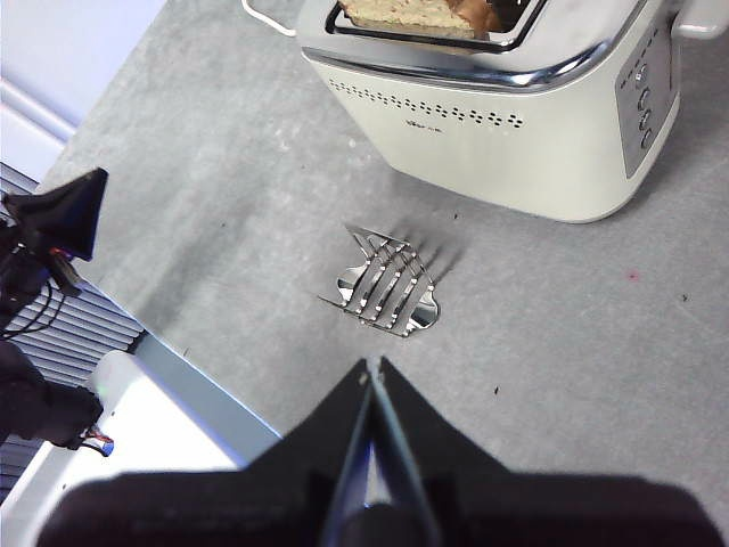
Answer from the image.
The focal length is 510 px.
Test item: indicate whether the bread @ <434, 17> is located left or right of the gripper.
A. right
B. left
A
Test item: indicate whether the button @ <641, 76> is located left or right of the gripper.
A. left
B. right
B
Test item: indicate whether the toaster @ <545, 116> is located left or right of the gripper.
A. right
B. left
A
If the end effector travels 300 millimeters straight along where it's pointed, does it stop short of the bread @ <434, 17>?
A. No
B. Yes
A
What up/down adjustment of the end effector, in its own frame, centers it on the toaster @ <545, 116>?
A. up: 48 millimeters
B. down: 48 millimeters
A
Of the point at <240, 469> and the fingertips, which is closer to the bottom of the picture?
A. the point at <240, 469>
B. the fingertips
A
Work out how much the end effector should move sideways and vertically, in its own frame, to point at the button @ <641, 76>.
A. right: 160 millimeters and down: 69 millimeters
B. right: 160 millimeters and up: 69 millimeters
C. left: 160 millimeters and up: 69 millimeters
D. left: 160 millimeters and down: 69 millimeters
B
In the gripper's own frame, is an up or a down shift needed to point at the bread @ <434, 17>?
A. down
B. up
B
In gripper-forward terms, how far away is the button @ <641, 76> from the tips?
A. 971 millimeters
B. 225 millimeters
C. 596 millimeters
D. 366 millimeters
B
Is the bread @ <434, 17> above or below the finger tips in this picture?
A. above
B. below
A
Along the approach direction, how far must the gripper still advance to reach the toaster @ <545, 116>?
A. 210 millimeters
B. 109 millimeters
A
